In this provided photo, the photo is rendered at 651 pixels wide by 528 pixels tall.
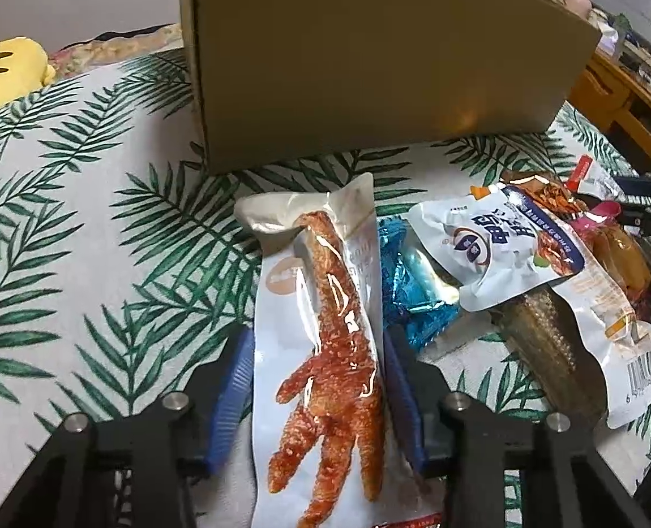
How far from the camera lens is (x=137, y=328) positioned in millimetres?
130

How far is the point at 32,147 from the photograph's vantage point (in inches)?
7.00

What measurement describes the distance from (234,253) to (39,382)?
11.3 cm

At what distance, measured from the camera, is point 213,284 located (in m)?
0.147

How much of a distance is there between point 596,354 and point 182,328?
0.576ft

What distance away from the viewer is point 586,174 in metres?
0.237

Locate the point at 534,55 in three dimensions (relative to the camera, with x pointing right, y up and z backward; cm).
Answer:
(14.6, 14.1, -17.5)

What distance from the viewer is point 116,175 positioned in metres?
0.173

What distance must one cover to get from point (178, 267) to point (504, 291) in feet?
0.477

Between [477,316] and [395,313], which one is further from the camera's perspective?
[477,316]

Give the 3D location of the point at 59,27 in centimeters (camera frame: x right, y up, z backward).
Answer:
(-137.0, 118.7, -106.1)

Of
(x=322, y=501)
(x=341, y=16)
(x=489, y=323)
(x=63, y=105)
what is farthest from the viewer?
(x=63, y=105)

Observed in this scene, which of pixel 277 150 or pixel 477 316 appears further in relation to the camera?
pixel 277 150

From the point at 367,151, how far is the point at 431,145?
0.170ft

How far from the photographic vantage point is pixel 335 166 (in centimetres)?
19.8

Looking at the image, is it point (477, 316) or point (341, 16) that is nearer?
point (341, 16)

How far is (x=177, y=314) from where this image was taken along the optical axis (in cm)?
13.7

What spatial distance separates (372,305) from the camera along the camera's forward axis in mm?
131

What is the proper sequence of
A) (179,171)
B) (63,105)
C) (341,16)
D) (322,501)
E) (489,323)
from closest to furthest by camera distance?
(322,501) → (341,16) → (489,323) → (179,171) → (63,105)

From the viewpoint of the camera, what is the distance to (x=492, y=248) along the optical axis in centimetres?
13.8

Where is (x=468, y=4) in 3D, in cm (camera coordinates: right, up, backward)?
(7.4, 13.1, -13.0)

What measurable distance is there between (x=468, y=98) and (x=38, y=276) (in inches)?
10.84

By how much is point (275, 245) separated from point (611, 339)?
160mm
